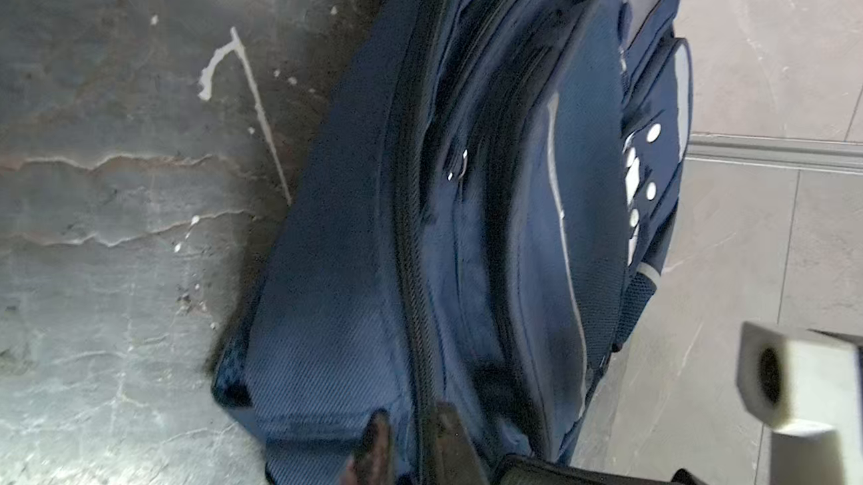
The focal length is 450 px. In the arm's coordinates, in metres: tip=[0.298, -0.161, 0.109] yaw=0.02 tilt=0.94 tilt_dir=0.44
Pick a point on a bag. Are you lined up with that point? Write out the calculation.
Bag: at (546, 69)
Going straight down, the gripper lands at: (190, 321)
Error right in the image ≈ 0.128 m
Error up in the image ≈ 0.084 m
Image right, in the arm's axes = (cos(yaw), sin(yaw)) = (cos(0.02), sin(0.02)) = (1.000, 0.020)
Image up, in the arm's axes = (-sin(yaw), cos(yaw)) = (-0.020, 1.000)
Move = error right · image right + error up · image up = 0.128 · (1.000, 0.020) + 0.084 · (-0.020, 1.000) = (0.126, 0.087) m
Target = tip + move = (0.298, -0.161) + (0.126, 0.087) = (0.424, -0.074) m
Distance to move = √(0.126² + 0.087²) = 0.153 m
Lined up (within 0.02 m)? 0.153 ≥ 0.02, so no
